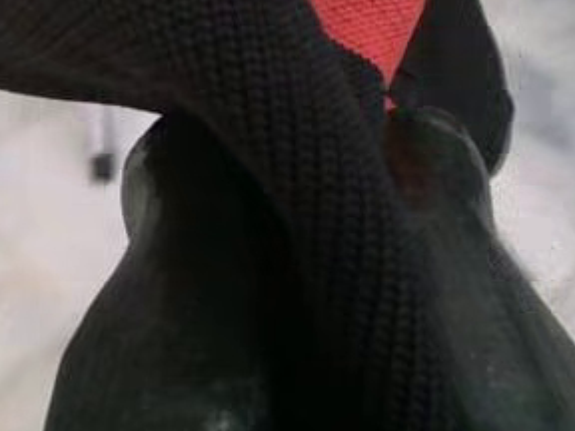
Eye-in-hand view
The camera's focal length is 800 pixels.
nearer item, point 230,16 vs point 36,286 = point 230,16
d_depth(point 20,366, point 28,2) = 704 mm
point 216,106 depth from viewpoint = 59 mm
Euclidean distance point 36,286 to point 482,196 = 781 mm
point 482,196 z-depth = 79 mm
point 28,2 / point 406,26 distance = 40 mm
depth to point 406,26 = 84 mm
